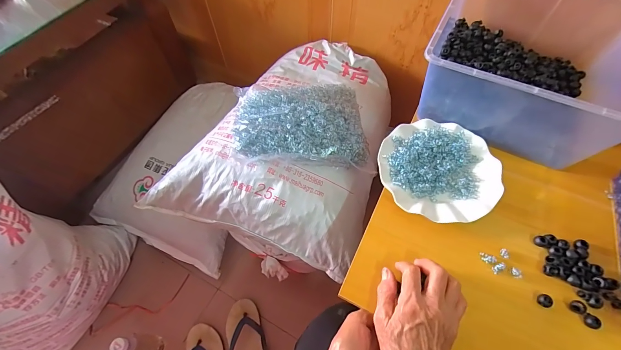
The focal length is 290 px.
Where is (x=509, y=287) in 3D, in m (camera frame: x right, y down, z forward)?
(0.265, 0.150, 0.389)

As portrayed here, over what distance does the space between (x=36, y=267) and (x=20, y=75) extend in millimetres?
550

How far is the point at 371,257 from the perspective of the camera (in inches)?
15.91

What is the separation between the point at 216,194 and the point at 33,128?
23.24 inches

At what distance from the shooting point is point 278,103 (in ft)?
1.923

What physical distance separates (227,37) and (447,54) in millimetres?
791

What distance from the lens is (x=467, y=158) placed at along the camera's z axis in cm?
46.9

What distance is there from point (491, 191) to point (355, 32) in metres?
0.536

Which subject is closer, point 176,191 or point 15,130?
point 176,191

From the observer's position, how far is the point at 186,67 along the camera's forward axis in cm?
113.4

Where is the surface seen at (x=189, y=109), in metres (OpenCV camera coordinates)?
(-0.381, -0.207, 0.897)

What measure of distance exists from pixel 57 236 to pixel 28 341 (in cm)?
23.0

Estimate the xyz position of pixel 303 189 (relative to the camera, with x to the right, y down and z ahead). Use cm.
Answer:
(-1.4, 2.8, 54.8)

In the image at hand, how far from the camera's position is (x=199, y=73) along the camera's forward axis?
1.172 metres

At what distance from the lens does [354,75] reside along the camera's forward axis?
732 millimetres

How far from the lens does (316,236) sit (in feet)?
1.808

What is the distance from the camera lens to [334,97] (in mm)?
595

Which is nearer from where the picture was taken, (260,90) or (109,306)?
(260,90)

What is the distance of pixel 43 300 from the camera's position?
23.35 inches

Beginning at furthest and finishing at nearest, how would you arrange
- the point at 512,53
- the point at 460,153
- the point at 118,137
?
the point at 118,137 > the point at 512,53 > the point at 460,153

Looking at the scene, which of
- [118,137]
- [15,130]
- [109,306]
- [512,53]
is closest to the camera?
[512,53]

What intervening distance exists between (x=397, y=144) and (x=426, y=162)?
55mm

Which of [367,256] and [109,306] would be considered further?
[109,306]
